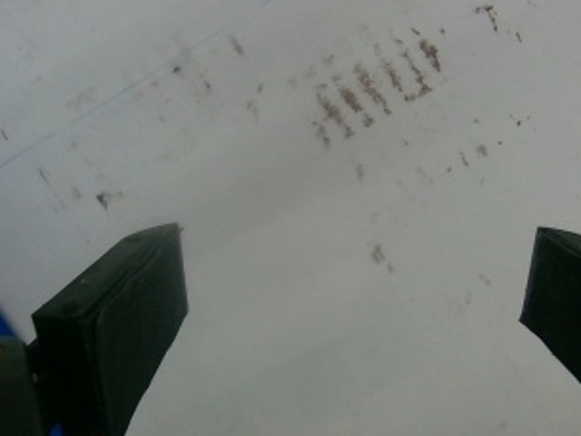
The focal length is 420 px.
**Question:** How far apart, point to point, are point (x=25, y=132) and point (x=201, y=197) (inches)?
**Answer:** 3.7 inches

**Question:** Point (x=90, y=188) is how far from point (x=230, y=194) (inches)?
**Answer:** 2.8 inches

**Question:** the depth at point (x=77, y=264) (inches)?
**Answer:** 8.8 inches

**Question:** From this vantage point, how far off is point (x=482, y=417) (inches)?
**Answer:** 8.9 inches

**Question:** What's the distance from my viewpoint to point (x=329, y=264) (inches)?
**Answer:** 8.6 inches

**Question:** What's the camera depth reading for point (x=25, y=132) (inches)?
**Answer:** 8.4 inches

